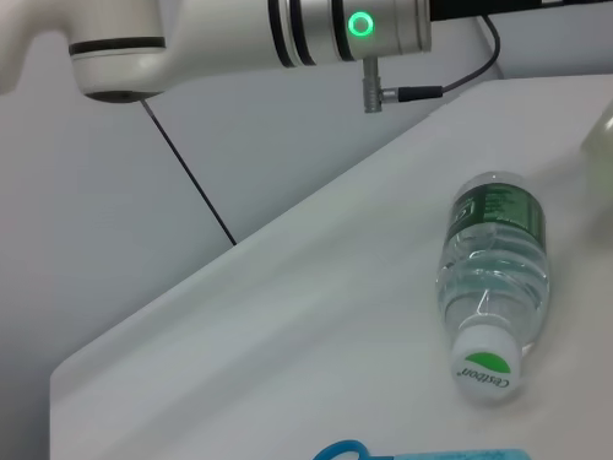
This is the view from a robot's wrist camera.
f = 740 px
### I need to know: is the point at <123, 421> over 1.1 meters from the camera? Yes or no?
no

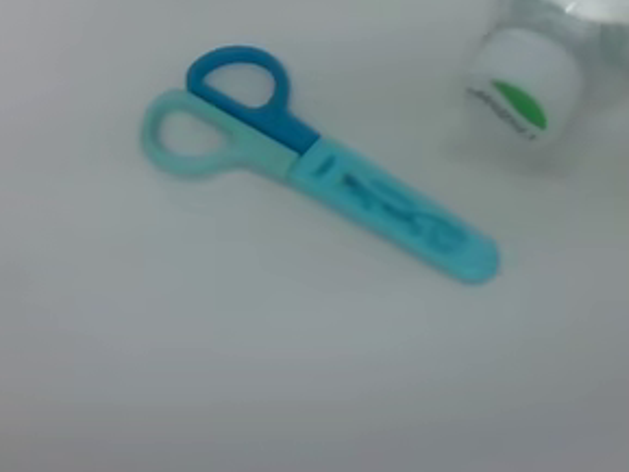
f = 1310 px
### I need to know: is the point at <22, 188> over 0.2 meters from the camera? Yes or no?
yes

